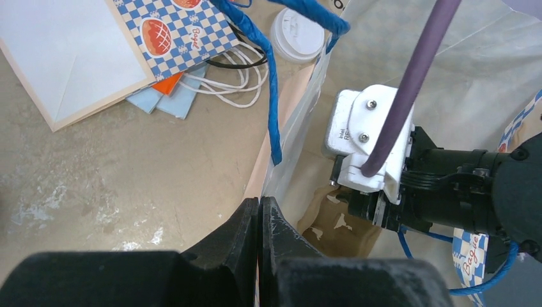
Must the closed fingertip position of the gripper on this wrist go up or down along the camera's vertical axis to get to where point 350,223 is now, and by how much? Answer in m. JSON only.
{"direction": "down", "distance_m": 0.056}

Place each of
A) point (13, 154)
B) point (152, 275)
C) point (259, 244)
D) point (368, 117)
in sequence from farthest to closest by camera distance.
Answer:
point (13, 154) → point (368, 117) → point (259, 244) → point (152, 275)

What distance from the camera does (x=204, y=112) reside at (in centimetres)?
41.0

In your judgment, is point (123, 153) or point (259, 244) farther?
point (123, 153)

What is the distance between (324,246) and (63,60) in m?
0.417

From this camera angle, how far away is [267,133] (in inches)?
16.42

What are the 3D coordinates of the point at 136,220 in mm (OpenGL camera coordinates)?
(-188, -87, -369)

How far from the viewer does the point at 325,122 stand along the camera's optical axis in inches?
17.90

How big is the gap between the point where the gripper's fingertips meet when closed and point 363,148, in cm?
6.4

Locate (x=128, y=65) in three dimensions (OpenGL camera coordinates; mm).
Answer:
(-200, 123, -371)

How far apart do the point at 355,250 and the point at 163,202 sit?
260 mm

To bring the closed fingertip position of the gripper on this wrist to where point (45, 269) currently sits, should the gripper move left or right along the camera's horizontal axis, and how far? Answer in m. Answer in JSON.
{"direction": "left", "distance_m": 0.020}

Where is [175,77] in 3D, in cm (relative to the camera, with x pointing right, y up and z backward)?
(-13.9, 11.0, -38.3)

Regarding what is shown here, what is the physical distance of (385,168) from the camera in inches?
5.74

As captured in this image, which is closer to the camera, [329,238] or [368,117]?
[368,117]

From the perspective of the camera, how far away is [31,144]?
351 millimetres

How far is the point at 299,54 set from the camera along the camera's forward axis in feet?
1.432

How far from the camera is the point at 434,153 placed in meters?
0.199

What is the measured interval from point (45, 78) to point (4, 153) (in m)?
0.106

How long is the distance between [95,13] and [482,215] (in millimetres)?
479

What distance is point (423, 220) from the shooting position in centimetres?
20.4

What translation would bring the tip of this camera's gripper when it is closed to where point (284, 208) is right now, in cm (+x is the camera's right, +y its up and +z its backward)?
(2.2, -5.4, -27.3)

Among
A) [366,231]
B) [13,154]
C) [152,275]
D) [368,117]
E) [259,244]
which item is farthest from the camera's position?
[13,154]

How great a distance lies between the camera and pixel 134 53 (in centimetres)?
37.2

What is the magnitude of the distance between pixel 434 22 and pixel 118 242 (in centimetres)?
40.7

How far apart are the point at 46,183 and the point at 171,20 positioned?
27.3 centimetres

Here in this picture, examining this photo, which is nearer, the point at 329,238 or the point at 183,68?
the point at 329,238
